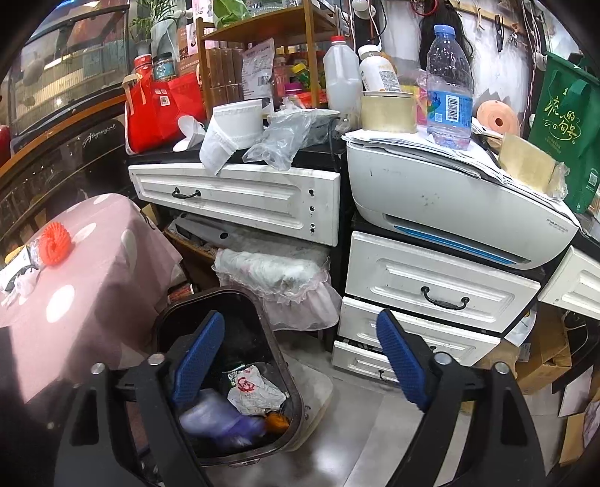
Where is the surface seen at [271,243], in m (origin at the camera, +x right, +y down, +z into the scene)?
(-0.079, -0.022, 0.615)

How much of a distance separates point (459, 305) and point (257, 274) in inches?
18.15

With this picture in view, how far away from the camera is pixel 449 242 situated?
12.23 inches

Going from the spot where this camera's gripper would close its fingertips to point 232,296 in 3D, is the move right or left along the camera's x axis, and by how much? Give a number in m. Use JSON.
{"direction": "left", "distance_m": 0.126}

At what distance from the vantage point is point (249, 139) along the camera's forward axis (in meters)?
0.39

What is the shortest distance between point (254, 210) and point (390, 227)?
0.892 ft

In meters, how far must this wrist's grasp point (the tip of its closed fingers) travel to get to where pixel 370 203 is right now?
0.25

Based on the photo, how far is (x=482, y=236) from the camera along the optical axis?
0.848 feet

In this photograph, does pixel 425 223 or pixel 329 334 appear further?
pixel 329 334

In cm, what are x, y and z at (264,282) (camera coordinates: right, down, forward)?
(-8.5, 7.1, 53.8)

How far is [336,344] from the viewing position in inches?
23.78

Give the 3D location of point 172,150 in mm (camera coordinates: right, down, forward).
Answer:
(-343, -271, 501)

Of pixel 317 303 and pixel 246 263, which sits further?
pixel 246 263

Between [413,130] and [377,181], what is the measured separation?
0.13 meters

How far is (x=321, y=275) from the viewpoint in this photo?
1.637ft

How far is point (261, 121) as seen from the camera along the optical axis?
0.39 metres

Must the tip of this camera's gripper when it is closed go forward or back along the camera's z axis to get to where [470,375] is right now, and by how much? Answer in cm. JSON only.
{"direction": "back", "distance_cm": 7.1}

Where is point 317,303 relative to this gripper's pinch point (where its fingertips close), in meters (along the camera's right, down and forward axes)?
(0.035, 0.081, 0.388)

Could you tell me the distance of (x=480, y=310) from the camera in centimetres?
36.5

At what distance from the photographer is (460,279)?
351 millimetres

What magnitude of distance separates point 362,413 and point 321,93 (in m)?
0.94

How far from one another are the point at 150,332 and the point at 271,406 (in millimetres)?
326

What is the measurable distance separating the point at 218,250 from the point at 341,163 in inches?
18.83

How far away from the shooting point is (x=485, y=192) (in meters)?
0.21

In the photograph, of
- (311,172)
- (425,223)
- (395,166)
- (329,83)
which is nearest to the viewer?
(395,166)

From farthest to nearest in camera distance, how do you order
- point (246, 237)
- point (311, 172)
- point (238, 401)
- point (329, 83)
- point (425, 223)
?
point (246, 237), point (238, 401), point (329, 83), point (311, 172), point (425, 223)
